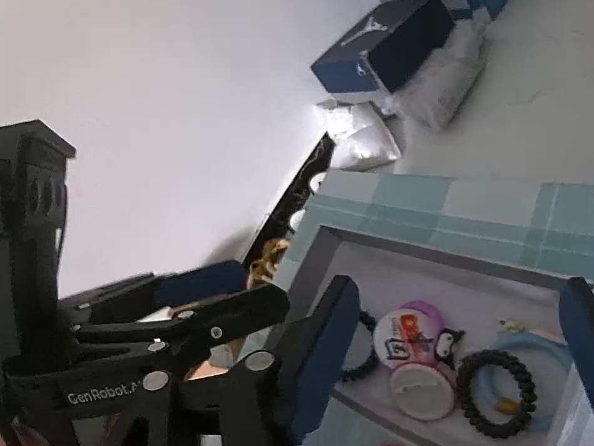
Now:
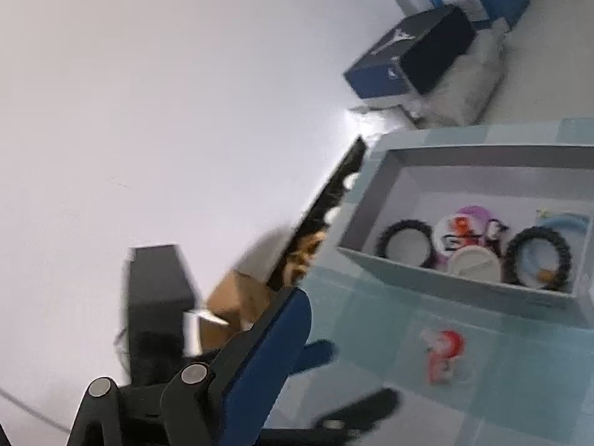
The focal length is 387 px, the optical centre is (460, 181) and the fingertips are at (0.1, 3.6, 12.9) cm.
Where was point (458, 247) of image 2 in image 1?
[403, 357]
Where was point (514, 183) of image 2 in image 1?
[474, 281]
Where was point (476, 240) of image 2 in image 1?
[426, 346]
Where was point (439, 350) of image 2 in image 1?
out of view
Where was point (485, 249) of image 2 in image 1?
[434, 370]
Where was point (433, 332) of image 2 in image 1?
out of view
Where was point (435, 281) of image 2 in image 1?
[373, 413]
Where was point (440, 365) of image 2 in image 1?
out of view
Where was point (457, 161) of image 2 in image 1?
[404, 251]
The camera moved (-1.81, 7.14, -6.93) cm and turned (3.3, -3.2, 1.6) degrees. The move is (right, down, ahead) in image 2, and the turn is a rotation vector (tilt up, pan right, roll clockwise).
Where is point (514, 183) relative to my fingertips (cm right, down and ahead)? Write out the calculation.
Same point in image 1: (474, 281)
Lens distortion: small
Without the rotation = (474, 281) rotated by (-3.3, 3.2, -1.6) degrees = (499, 305)
Shift in y = 305 − 183 = 122 px
Pixels from centre = 305 − 181 = 124 px
Depth = (focal length × move down − pixels from centre × move ahead) / shift = (387 × 7.14 − 124 × (-6.93)) / 122 = (2763.18 − (-859.32)) / 122 = 3622.5 / 122 = 29.7 cm
Right of the camera = (x − centre x) × depth / focal length = (514 − 460) × 29.7 / 387 = 4.1 cm
Down from the camera = (y − centre y) × depth / focal length = (183 − 181) × 29.7 / 387 = 0.2 cm
From the fingertips = (right, down, depth) − fingertips = (4.1, 0.2, 29.7) − (0.1, 3.6, 12.9) = (4.0, -3.4, 16.8) cm
Would closing now pinch that exact spot? no
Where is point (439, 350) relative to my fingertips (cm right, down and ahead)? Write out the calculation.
Same point in image 1: out of view, so can't triangulate
Depth by eye ≈ 24.2 cm
Right of the camera ≈ -1.4 cm
Down from the camera ≈ 11.3 cm
From the fingertips = (right, down, depth) − fingertips = (-1.4, 11.3, 24.2) − (0.1, 3.6, 12.9) = (-1.5, 7.7, 11.3) cm
Would closing now pinch that exact spot? no
